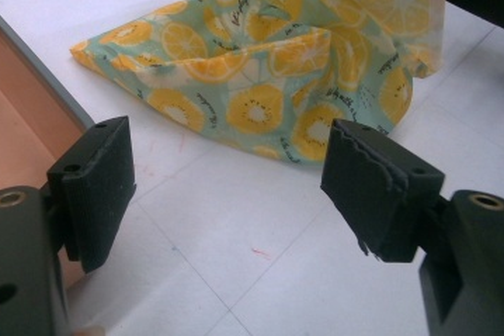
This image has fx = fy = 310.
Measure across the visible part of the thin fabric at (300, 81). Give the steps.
Real size ≈ 24.3 cm
Endpoints: (114, 81), (412, 81)
Size in pixels = 412 − 114 = 298 px
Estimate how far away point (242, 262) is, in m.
0.20
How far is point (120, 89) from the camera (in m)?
0.26
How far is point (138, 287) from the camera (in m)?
0.18
